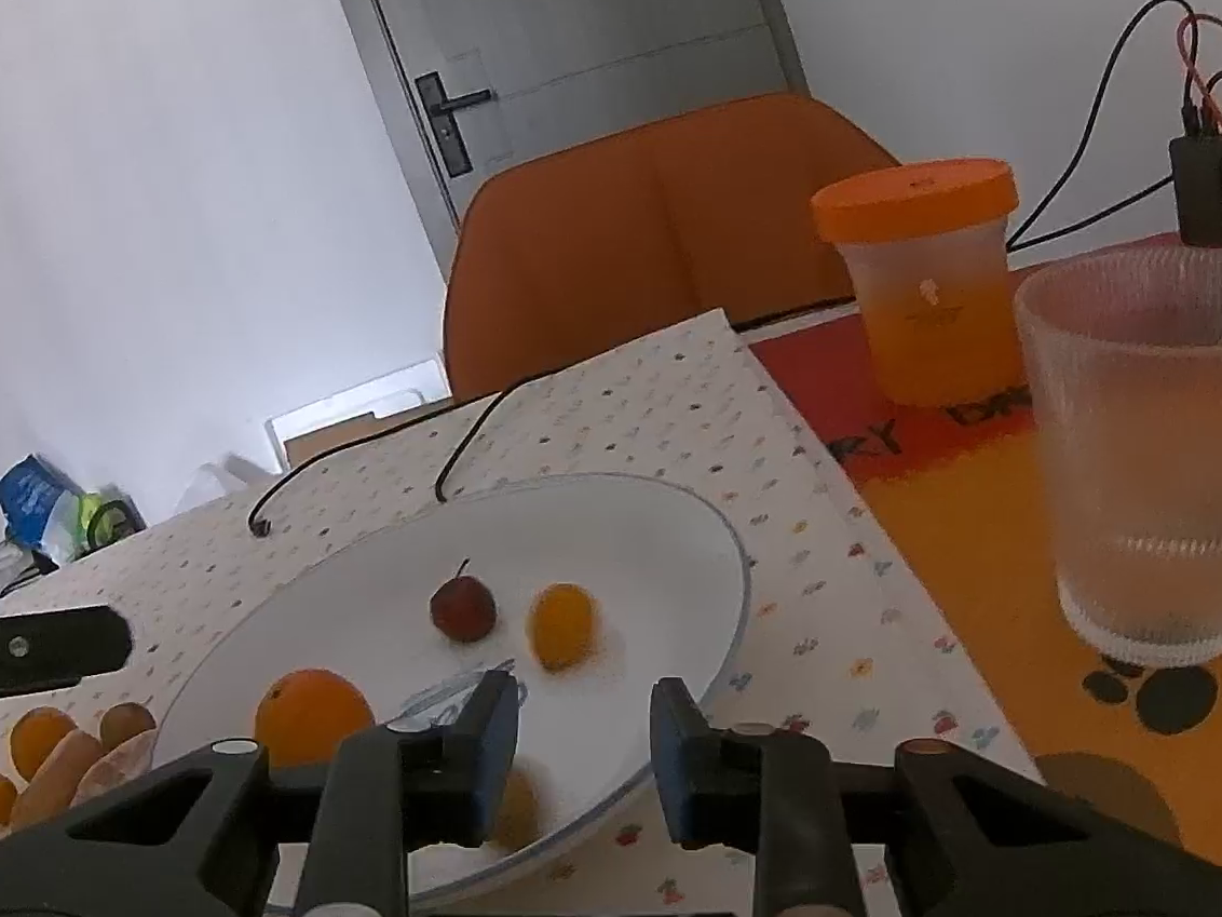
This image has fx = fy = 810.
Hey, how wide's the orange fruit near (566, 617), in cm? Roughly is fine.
2 cm

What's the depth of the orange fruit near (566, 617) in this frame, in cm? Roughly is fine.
27 cm

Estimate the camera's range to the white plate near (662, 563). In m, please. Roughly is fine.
0.28 m

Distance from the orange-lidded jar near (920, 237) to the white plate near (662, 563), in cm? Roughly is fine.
19 cm

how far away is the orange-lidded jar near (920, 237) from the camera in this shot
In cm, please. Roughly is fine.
32 cm

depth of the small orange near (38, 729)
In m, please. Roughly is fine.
0.30 m

